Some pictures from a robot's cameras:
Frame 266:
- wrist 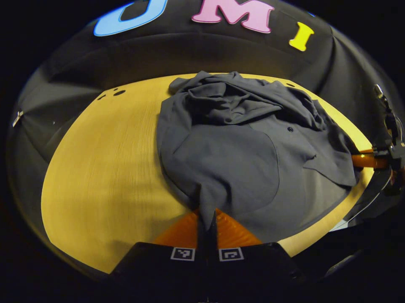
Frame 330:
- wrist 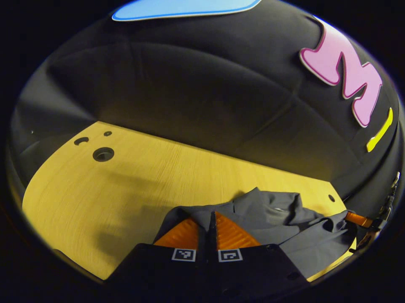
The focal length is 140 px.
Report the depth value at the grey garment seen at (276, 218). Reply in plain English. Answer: Depth: 24 cm.
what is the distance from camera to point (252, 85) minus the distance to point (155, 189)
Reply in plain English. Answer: My estimate is -3 cm.
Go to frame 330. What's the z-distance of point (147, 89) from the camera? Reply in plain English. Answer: It's about 21 cm away.
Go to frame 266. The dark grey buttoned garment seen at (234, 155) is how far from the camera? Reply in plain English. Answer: Roughly 18 cm from the viewpoint.
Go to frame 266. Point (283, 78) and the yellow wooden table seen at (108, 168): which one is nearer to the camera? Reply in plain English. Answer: Should be the yellow wooden table seen at (108, 168).
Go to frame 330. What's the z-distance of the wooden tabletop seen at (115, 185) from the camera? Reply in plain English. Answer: It's roughly 20 cm from the lens.
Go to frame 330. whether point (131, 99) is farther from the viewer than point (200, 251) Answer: yes
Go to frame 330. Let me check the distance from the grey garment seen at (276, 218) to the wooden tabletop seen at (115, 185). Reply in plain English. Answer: Close to 34 cm.
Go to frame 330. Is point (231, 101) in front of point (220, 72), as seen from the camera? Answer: no
